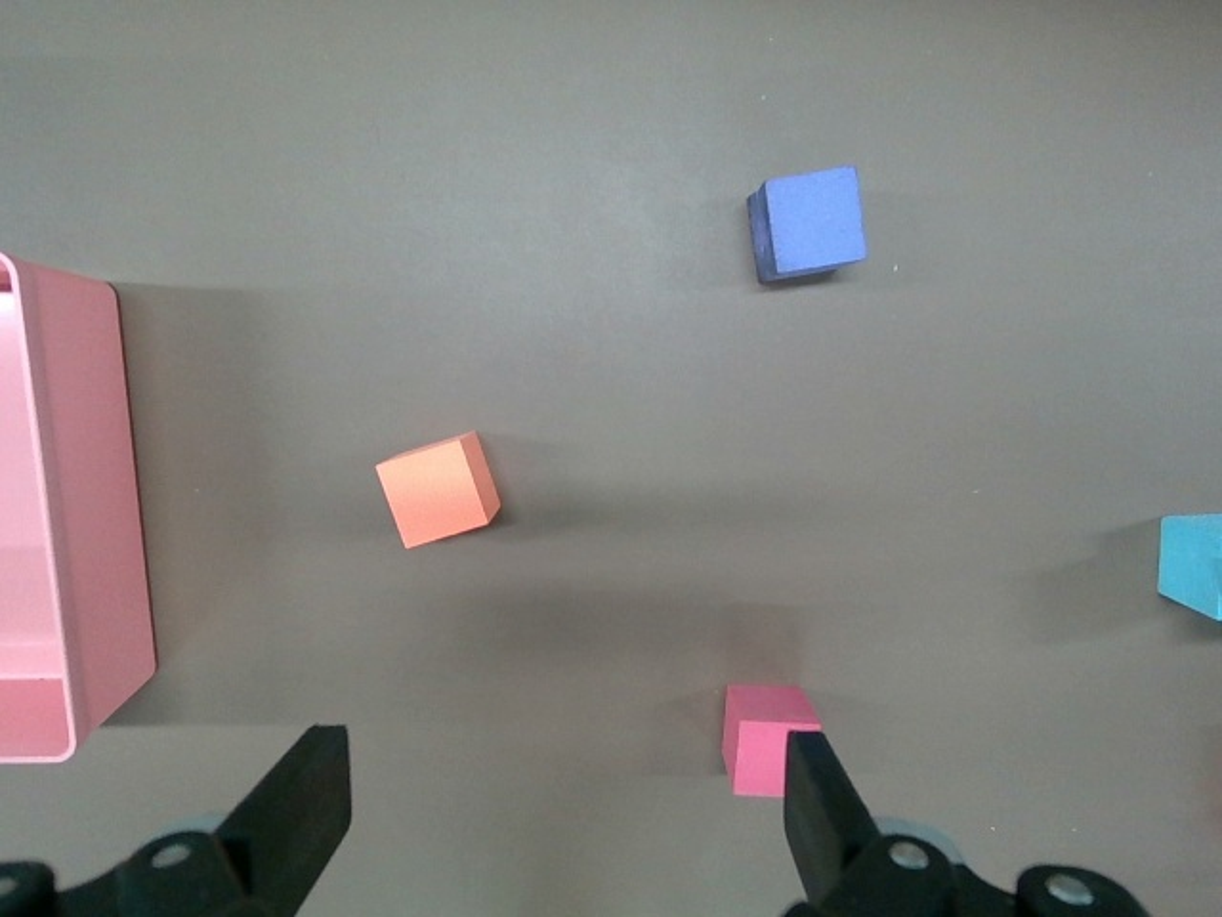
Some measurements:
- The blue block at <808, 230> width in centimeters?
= 7
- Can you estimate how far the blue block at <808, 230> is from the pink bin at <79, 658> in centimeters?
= 55
